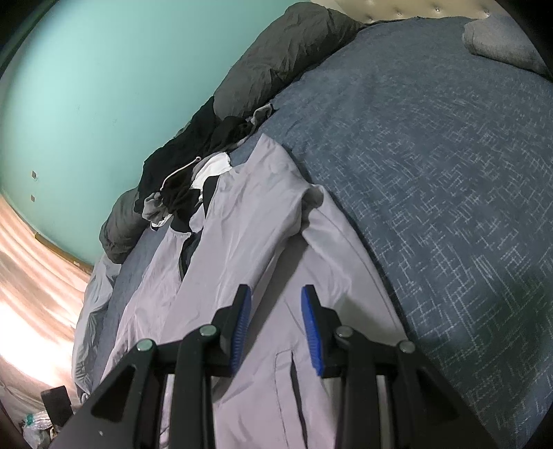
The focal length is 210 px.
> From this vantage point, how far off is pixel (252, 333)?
0.185 metres
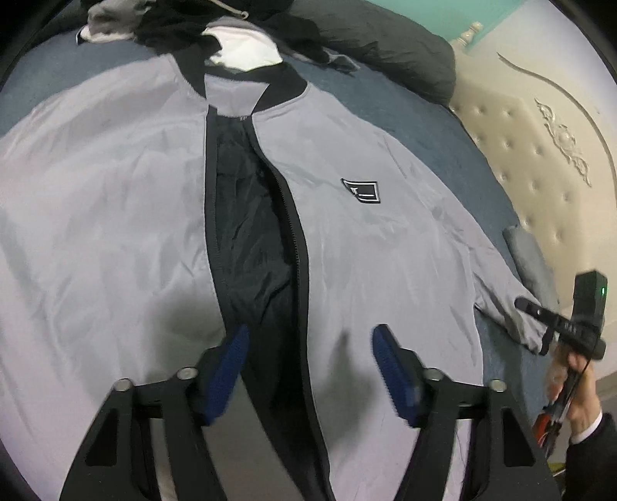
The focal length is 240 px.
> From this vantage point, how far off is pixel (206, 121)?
0.168 metres
